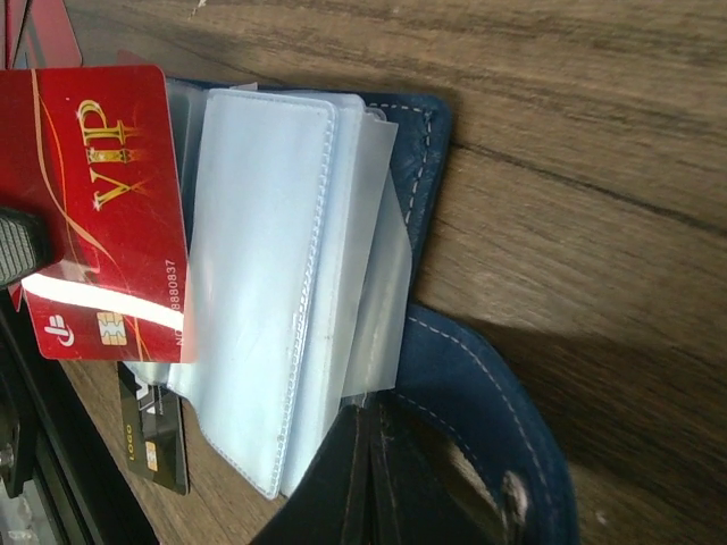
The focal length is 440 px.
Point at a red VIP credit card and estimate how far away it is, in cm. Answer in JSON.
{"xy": [86, 152], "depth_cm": 12.2}
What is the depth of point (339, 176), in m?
0.086
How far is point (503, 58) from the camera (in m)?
0.079
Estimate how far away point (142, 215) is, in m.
0.125
